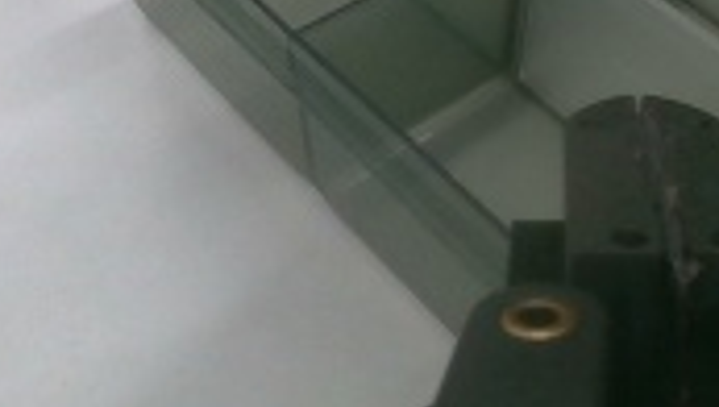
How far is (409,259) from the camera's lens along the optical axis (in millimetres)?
146

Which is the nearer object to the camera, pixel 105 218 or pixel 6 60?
pixel 105 218

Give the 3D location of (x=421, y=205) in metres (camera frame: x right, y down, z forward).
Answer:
(0.009, 0.000, 0.120)

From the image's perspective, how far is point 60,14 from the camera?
19.6cm

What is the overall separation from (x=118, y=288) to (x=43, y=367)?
1.6 cm

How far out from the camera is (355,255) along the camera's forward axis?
159 millimetres

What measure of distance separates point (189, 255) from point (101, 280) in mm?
14

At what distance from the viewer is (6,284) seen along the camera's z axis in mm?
159

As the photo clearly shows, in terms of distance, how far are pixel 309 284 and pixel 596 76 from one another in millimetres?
62

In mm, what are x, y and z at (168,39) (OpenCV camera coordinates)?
(-37, -33, 191)

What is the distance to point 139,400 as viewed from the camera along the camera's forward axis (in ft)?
0.48

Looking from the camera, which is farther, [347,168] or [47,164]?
[47,164]

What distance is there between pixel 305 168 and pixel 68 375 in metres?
0.05

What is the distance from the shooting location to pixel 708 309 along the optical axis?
2.82 inches

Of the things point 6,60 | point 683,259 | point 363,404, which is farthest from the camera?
point 6,60

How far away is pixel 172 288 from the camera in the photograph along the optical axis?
15.7 centimetres

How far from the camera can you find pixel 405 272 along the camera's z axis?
151 mm

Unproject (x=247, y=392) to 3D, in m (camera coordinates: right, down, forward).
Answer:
(-0.016, 0.028, 0.146)

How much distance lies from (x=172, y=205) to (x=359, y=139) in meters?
0.05

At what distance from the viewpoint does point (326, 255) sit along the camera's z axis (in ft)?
0.52

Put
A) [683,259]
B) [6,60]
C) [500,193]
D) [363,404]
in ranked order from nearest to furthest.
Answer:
[683,259], [363,404], [500,193], [6,60]

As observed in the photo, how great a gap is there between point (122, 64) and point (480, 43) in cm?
7.1

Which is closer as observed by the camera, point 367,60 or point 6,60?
point 367,60
